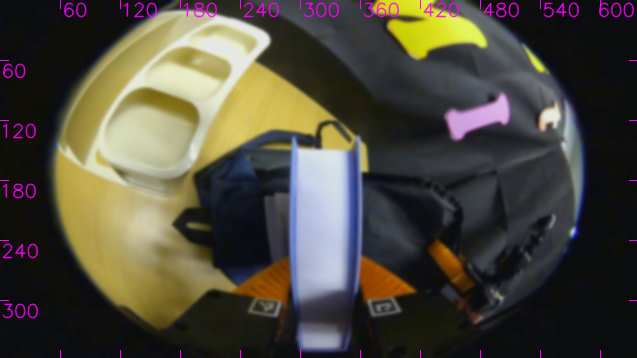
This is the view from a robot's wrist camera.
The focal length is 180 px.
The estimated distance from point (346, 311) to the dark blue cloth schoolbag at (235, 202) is 22 centimetres.
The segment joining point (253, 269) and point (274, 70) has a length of 54 centimetres.
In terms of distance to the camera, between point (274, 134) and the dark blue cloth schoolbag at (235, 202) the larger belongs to point (274, 134).
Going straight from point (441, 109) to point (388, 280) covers 52 centimetres.
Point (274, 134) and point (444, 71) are 46 centimetres apart.
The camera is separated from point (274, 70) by 40 centimetres.
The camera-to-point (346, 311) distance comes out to 9 centimetres.
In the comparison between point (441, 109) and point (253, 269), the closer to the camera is point (253, 269).
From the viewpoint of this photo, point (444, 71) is 27 centimetres away.
